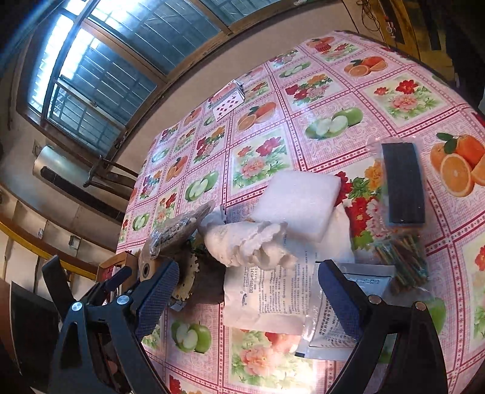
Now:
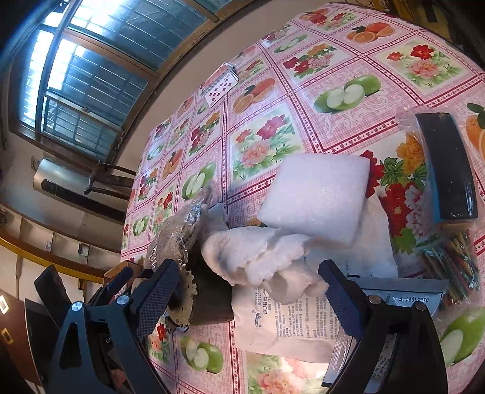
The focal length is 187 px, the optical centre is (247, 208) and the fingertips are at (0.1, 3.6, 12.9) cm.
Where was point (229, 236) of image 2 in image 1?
[228, 227]
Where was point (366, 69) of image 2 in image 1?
[354, 102]
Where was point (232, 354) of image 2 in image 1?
[219, 333]
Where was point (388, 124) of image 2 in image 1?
[361, 151]
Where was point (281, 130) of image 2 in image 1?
[276, 150]
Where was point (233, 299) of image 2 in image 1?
[225, 282]
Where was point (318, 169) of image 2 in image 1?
[300, 184]
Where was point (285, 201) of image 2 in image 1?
[273, 206]
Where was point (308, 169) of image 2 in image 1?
[293, 183]
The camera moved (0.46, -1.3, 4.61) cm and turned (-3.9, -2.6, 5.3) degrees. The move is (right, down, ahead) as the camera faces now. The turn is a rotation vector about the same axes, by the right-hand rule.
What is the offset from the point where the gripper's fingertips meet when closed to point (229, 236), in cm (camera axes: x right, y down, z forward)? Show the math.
In image 1: (228, 227)
Lens distortion: small
Without the rotation = (228, 227) rotated by (3.9, 2.6, -5.3) degrees = (238, 215)
Disparity in y = 215 − 236 = -21 px
Pixels from centre = 215 − 208 = 7 px
Depth = (focal length × move down − pixels from centre × move ahead) / disparity = (187 × (-1.3) − 7 × 4.61) / (-21) = (-243.1 − 32.27) / (-21) = -275.37 / (-21) = 13.1 cm
Right of the camera = (x − centre x) × depth / focal length = (229 − 247) × 13.1 / 187 = -1.3 cm
Down from the camera = (y − centre y) × depth / focal length = (236 − 208) × 13.1 / 187 = 2.0 cm
From the fingertips = (right, down, depth) − fingertips = (-1.3, 2.0, 13.1) − (0.1, 3.6, 12.9) = (-1.4, -1.6, 0.2) cm
Would closing now pinch that exact spot? maybe
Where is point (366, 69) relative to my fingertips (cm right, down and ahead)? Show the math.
In image 1: (354, 102)
Lens distortion: too large to triangulate
Depth by eye ≈ 14.3 cm
Right of the camera ≈ 14.6 cm
Down from the camera ≈ -16.9 cm
From the fingertips = (right, down, depth) − fingertips = (14.6, -16.9, 14.3) − (0.1, 3.6, 12.9) = (14.5, -20.5, 1.4) cm
Would closing now pinch that exact spot? no
